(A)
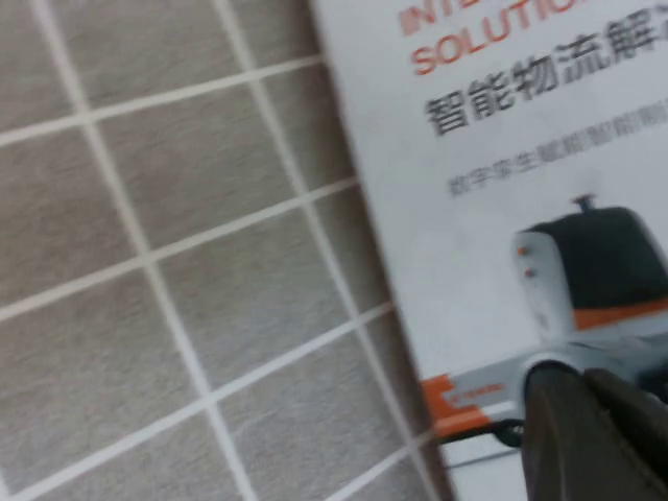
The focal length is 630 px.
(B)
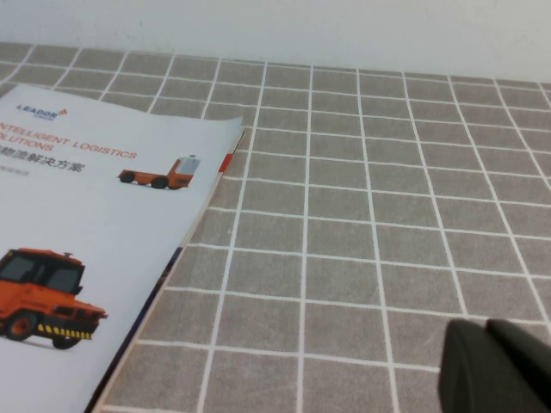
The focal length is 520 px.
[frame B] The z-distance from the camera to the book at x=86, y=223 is 14 in.
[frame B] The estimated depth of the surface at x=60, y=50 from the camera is 21 in.
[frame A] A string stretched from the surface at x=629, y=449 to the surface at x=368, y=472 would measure 5 in.
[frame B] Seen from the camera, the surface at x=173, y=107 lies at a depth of 19 in.
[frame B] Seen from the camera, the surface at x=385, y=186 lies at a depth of 16 in.
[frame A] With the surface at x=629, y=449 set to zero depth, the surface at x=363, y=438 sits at 5 in.
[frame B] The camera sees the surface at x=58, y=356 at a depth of 11 in.
